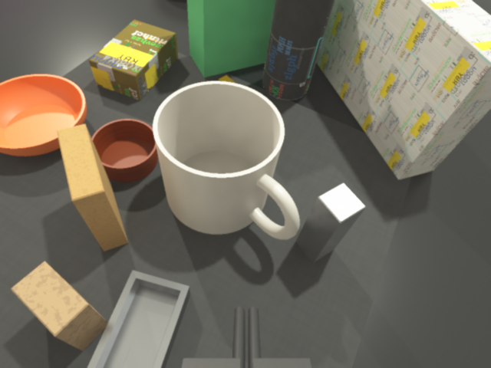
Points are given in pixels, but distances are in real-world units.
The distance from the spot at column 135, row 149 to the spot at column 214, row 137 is 7.6 centimetres.
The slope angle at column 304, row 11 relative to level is 90°.
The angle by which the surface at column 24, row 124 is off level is 0°.
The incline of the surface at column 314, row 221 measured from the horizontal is 90°.
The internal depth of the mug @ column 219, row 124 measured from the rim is 8.0 centimetres.
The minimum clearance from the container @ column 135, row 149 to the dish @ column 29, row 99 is 1.9 centimetres.
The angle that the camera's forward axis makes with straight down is 35°.
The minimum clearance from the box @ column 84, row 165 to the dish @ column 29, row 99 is 4.4 centimetres.
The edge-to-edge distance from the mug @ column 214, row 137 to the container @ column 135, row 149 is 1.4 centimetres.
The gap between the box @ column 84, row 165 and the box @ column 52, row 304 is 3.2 centimetres.
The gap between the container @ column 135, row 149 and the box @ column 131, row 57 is 5.1 centimetres.
